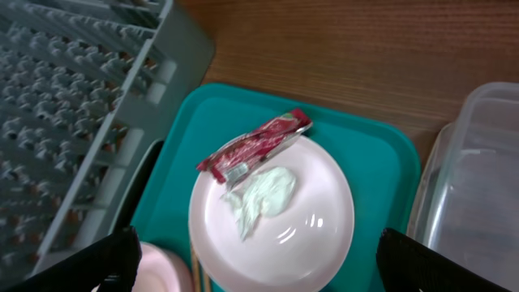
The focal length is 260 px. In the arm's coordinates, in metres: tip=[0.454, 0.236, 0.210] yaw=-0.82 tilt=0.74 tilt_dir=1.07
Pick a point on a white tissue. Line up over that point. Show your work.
White tissue: at (262, 198)
Spot straight below the gripper: (309, 224)
Gap right in the image ~ -0.045 m
Gap up in the image ~ 0.026 m
Image right, in the arm's axes = (cos(yaw), sin(yaw)) = (cos(-0.82), sin(-0.82)) = (0.682, -0.731)
Image up, in the arm's axes = (-sin(yaw), cos(yaw)) = (0.731, 0.682)
Move = gap right * image right + gap up * image up = -0.045 * (0.682, -0.731) + 0.026 * (0.731, 0.682) = (-0.012, 0.051) m
Goal = tip + move = (0.454, 0.236) + (-0.012, 0.051) = (0.442, 0.287) m
Distance to move = sqrt((-0.012)**2 + 0.051**2) = 0.052 m
Lined up before moving (within 0.02 m)? 0.052 >= 0.02, so no
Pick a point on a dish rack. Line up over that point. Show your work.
Dish rack: at (67, 167)
Spot straight below the gripper: (309, 224)
Gap right in the image ~ -0.363 m
Gap up in the image ~ 0.076 m
Image right, in the arm's axes = (cos(yaw), sin(yaw)) = (cos(-0.82), sin(-0.82)) = (0.682, -0.731)
Image up, in the arm's axes = (-sin(yaw), cos(yaw)) = (0.731, 0.682)
Move = gap right * image right + gap up * image up = -0.363 * (0.682, -0.731) + 0.076 * (0.731, 0.682) = (-0.192, 0.317) m
Goal = tip + move = (0.454, 0.236) + (-0.192, 0.317) = (0.262, 0.553) m
Distance to move = sqrt((-0.192)**2 + 0.317**2) = 0.371 m
Lined up before moving (within 0.02 m)? 0.371 >= 0.02, so no
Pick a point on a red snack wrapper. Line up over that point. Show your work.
Red snack wrapper: at (242, 153)
Spot straight below the gripper: (309, 224)
Gap right in the image ~ -0.074 m
Gap up in the image ~ 0.079 m
Image right, in the arm's axes = (cos(yaw), sin(yaw)) = (cos(-0.82), sin(-0.82)) = (0.682, -0.731)
Image up, in the arm's axes = (-sin(yaw), cos(yaw)) = (0.731, 0.682)
Move = gap right * image right + gap up * image up = -0.074 * (0.682, -0.731) + 0.079 * (0.731, 0.682) = (0.007, 0.108) m
Goal = tip + move = (0.454, 0.236) + (0.007, 0.108) = (0.461, 0.344) m
Distance to move = sqrt(0.007**2 + 0.108**2) = 0.108 m
Lined up before moving (within 0.02 m)? 0.108 >= 0.02, so no
